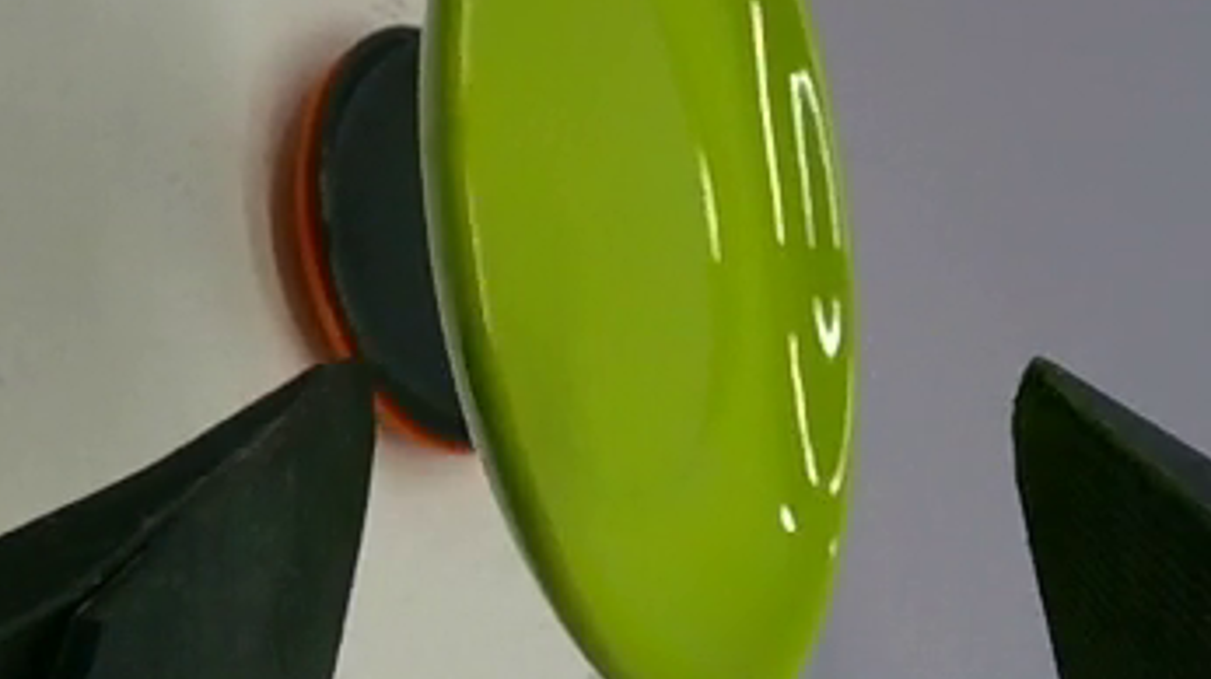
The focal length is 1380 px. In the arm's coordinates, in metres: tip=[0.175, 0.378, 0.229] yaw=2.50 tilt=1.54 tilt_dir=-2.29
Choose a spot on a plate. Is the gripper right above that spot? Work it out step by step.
Plate: pixel (631, 204)
Spot straight below the gripper: (537, 389)
Gap right in the picture ~ 0.036 m
Gap up in the picture ~ 0.050 m
Picture right, in the arm's axes = (cos(yaw), sin(yaw)) = (cos(2.50), sin(2.50)) = (-0.801, 0.598)
Picture up, in the arm's axes = (-sin(yaw), cos(yaw)) = (-0.598, -0.801)
Move = gap right * picture right + gap up * picture up = 0.036 * (-0.801, 0.598) + 0.050 * (-0.598, -0.801) = (-0.059, -0.019) m
Goal = tip + move = (0.175, 0.378) + (-0.059, -0.019) = (0.116, 0.359) m
Length of the move = sqrt((-0.059)**2 + (-0.019)**2) = 0.062 m
Lined up (within 0.02 m)? 0.062 >= 0.02, so no
